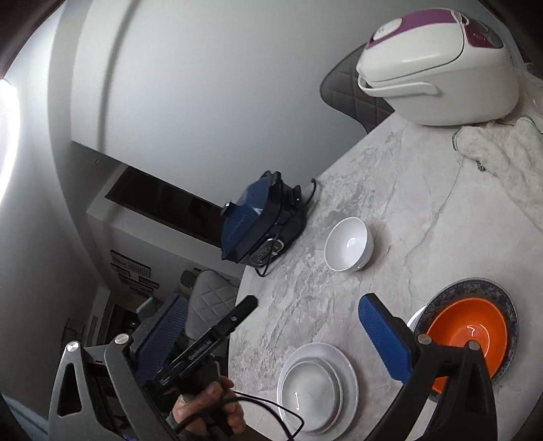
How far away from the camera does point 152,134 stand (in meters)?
0.985

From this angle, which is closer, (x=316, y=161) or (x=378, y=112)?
(x=378, y=112)

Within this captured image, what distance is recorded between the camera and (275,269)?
2.271 ft

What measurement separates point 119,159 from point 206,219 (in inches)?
86.56

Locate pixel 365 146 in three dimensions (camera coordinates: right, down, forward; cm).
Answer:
(26.2, -25.4, 50.8)

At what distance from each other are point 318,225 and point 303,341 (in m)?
0.313

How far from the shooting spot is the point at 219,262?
8.065ft

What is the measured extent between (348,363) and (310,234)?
38.2 cm

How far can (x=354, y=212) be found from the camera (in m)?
0.463

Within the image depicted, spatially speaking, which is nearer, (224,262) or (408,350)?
(408,350)

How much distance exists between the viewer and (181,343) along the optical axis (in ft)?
0.659

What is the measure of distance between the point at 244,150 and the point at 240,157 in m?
0.055

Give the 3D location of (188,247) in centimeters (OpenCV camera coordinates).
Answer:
(-99.5, 13.0, 231.1)

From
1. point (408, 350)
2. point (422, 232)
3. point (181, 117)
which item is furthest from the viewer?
point (181, 117)

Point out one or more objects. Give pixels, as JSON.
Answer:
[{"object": "cloth", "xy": [502, 163]}, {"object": "orange bowl", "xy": [487, 319]}, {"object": "blue-patterned plate", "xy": [509, 306]}]

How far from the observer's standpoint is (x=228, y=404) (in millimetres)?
197

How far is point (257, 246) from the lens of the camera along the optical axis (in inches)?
25.95

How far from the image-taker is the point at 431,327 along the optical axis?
0.173 meters
